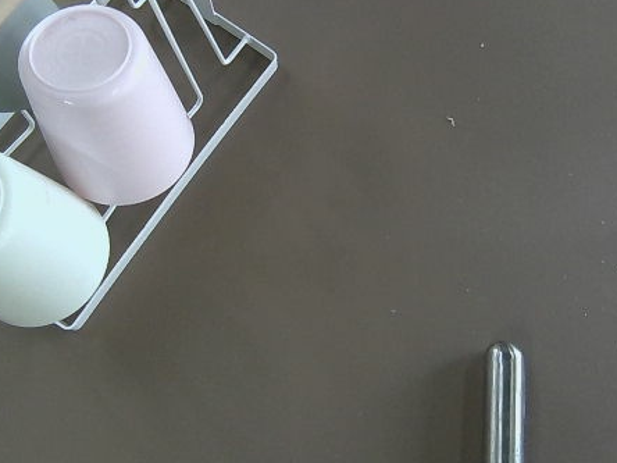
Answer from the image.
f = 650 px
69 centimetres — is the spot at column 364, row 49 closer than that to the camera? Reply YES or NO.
YES.
